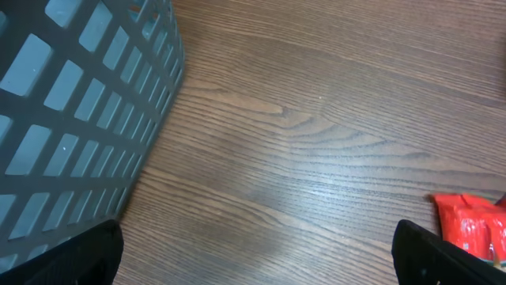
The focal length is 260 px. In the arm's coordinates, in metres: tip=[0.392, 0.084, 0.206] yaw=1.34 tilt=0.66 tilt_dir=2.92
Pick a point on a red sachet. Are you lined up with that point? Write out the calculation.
Red sachet: pixel (470, 226)
Where the gripper would land if it went straight down: (254, 209)
Offset right in the picture ≈ 0.224 m
Offset up in the picture ≈ -0.014 m
Picture right, in the arm's axes = (cos(yaw), sin(yaw)) = (cos(1.34), sin(1.34)) = (0.229, 0.973)
Picture up, in the arm's axes = (-sin(yaw), cos(yaw)) = (-0.973, 0.229)
Move = offset right × picture right + offset up × picture up = 0.224 × (0.229, 0.973) + (-0.014) × (-0.973, 0.229) = (0.065, 0.215) m
Goal = tip + move = (0.392, 0.084) + (0.065, 0.215) = (0.457, 0.299) m
Distance to move = √(0.065² + 0.215²) = 0.225 m
Lined up (within 0.02 m)? 0.225 ≥ 0.02, so no
